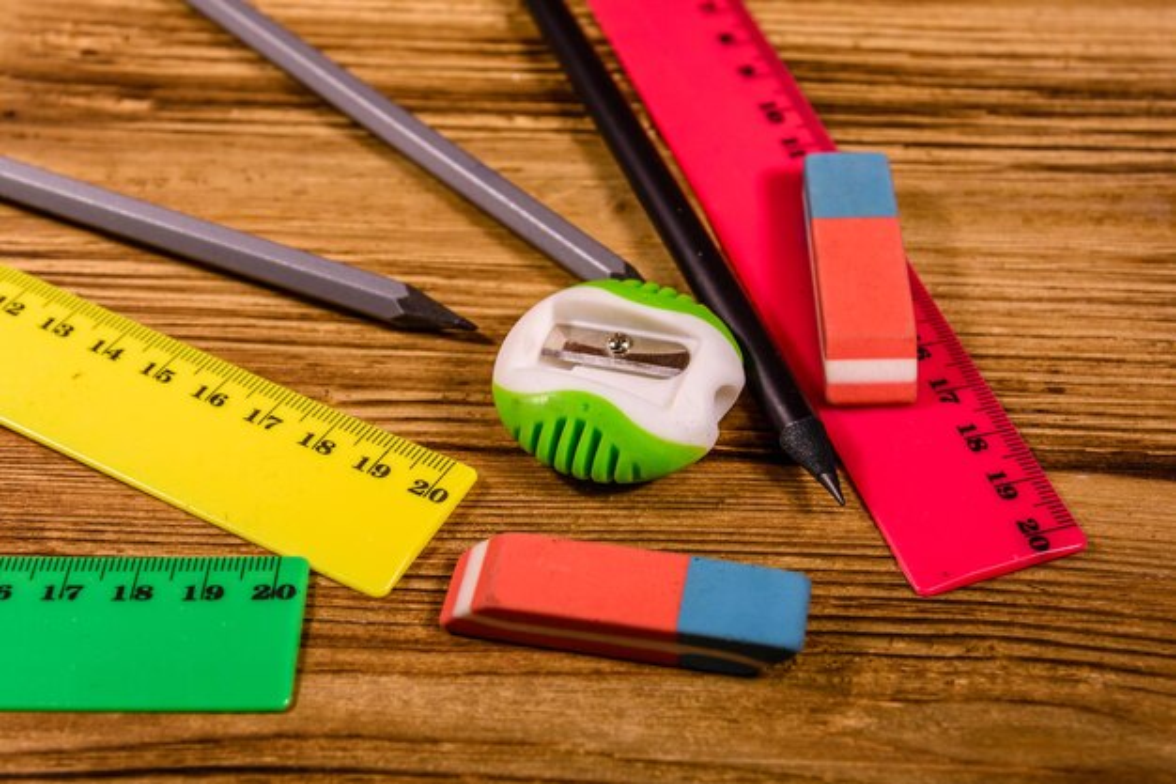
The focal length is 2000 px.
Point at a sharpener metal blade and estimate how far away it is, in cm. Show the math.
Location: (617, 350)
Endpoints: (543, 341), (688, 361)
Span in the image = √((688 − 543)² + (361 − 341)²) = 146 px
Actual span ≈ 2.3 cm
Depth = focal length × actual span / span in the image = 2000 × 2.3 / 146 = 31.5 cm
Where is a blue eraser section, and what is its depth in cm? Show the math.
Location: (742, 610)
Endpoints: (682, 600), (806, 619)
Span in the image = √((806 − 682)² + (619 − 600)²) = 125 px
Actual span ≈ 1.8 cm
Depth = focal length × actual span / span in the image = 2000 × 1.8 / 125 = 28.8 cm
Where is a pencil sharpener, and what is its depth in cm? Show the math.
Location: (617, 380)
Endpoints: (495, 388), (742, 373)
Span in the image = √((742 − 495)² + (388 − 373)²) = 247 px
Actual span ≈ 3.8 cm
Depth = focal length × actual span / span in the image = 2000 × 3.8 / 247 = 30.8 cm
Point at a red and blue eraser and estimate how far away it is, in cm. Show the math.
Location: (626, 602)
Endpoints: (449, 583), (806, 621)
Span in the image = √((806 − 449)² + (621 − 583)²) = 359 px
Actual span ≈ 5.1 cm
Depth = focal length × actual span / span in the image = 2000 × 5.1 / 359 = 28.4 cm
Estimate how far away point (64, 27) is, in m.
0.382
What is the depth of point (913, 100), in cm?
37.0
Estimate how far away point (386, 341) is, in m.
0.331
